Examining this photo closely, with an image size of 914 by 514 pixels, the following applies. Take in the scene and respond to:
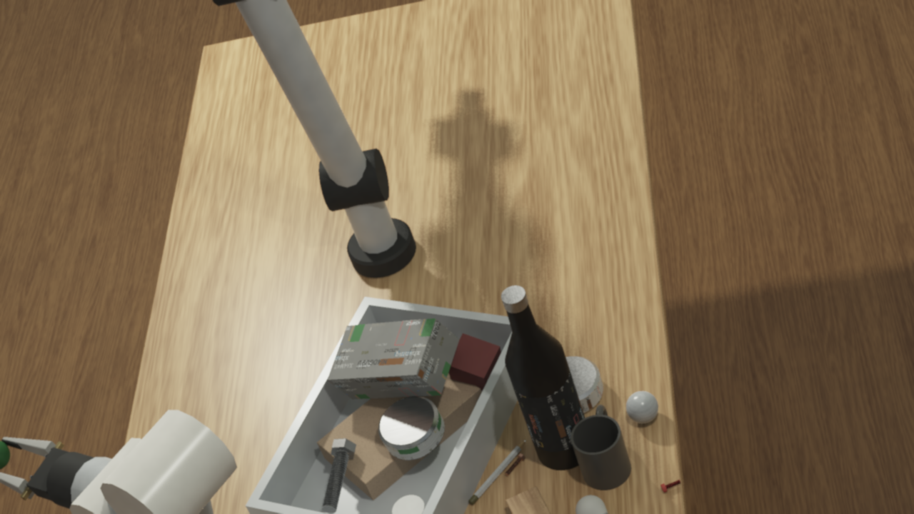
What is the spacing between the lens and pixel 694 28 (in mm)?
4033

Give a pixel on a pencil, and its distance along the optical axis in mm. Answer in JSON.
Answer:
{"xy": [495, 473], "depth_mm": 2233}

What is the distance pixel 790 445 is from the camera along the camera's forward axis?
309.3 cm

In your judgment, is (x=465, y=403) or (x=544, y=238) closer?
(x=465, y=403)

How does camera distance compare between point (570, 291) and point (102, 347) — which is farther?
point (102, 347)

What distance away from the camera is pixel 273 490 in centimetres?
224.9

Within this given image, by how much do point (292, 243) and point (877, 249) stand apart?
130.8 cm

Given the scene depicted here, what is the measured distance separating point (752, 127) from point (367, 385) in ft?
5.584

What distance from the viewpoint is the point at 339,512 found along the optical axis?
226.2 cm

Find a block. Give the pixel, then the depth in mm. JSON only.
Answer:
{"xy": [473, 360], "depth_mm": 2292}

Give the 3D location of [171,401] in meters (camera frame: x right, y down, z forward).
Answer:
(-0.424, 0.215, 2.499)

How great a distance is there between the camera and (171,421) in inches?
75.07

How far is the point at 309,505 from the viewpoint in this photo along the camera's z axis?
2284mm

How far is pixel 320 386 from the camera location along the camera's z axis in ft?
7.664

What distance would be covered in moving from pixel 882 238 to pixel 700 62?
0.742 meters

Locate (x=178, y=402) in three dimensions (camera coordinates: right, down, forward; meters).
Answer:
(-0.412, 0.216, 2.493)

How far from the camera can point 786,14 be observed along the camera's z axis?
398.0cm

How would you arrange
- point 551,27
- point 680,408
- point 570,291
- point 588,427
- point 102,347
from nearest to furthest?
point 588,427 → point 570,291 → point 551,27 → point 680,408 → point 102,347

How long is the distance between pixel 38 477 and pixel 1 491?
1.392 metres
